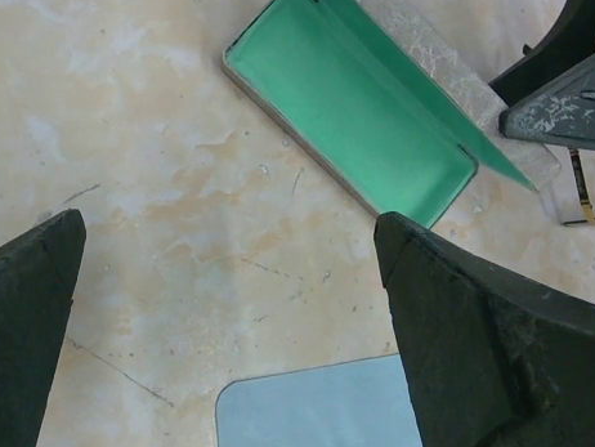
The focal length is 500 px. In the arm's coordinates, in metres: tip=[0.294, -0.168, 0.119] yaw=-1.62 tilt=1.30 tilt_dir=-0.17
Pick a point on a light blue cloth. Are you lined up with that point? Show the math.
Light blue cloth: at (344, 416)
Going straight down, the gripper lands at: (143, 279)
Error right in the image: about 0.112 m
Error up in the image: about -0.062 m
Image right, in the arm's axes = (cos(yaw), sin(yaw)) = (cos(-1.62), sin(-1.62)) = (-0.049, -0.999)
Image up, in the arm's axes = (-sin(yaw), cos(yaw)) = (0.999, -0.049)
Move = error right * image right + error up * image up = 0.112 * (-0.049, -0.999) + (-0.062) * (0.999, -0.049) = (-0.067, -0.109) m
Goal = tip + move = (0.294, -0.168) + (-0.067, -0.109) = (0.227, -0.277) m
Length of the move = sqrt((-0.067)^2 + (-0.109)^2) = 0.128 m
Lined up (within 0.02 m)? 0.128 >= 0.02, so no
